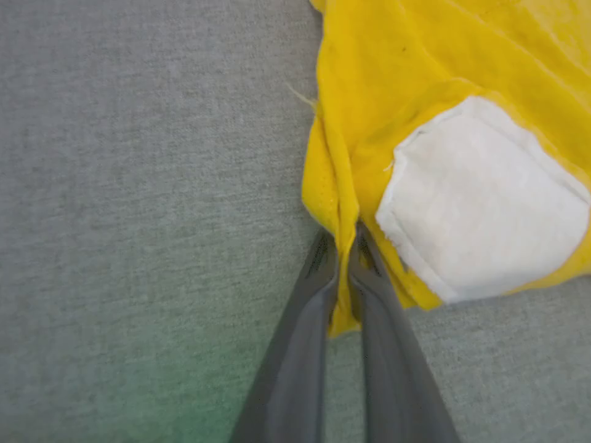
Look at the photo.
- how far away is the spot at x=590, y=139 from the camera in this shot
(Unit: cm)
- ~9.4 centimeters
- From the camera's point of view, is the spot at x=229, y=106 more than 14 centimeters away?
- no
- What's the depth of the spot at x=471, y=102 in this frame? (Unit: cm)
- ~9.3 centimeters
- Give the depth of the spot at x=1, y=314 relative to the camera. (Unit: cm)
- ~9.7 centimeters
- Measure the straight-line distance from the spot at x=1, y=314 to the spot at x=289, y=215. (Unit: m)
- ~0.091 meters
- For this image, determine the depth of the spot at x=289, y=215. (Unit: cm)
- ~9.9 centimeters
